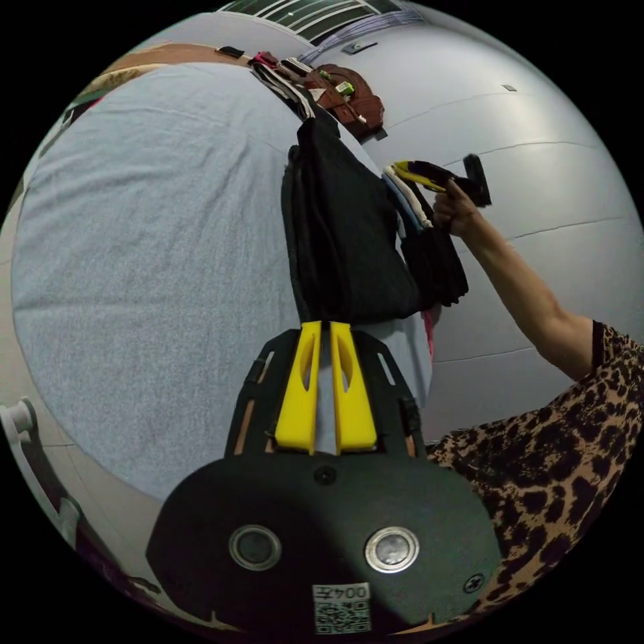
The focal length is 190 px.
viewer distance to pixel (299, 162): 22 centimetres.
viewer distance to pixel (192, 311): 13 centimetres.
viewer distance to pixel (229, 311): 15 centimetres.
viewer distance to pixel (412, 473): 4 centimetres.
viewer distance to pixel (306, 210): 21 centimetres.
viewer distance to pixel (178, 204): 12 centimetres.
